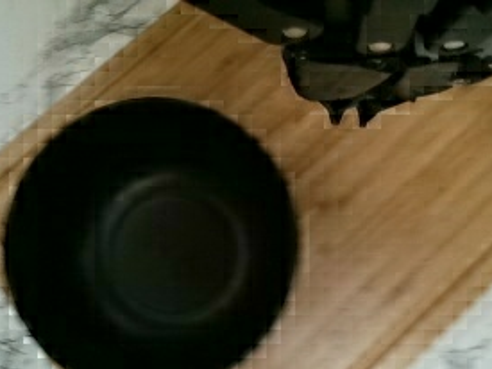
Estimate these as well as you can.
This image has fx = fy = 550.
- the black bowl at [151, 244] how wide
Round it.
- 16 centimeters.
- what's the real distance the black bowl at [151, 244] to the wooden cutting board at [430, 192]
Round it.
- 19 centimeters.
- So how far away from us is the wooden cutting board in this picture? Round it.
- 37 centimeters.
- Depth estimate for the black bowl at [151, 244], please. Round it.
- 38 centimeters.
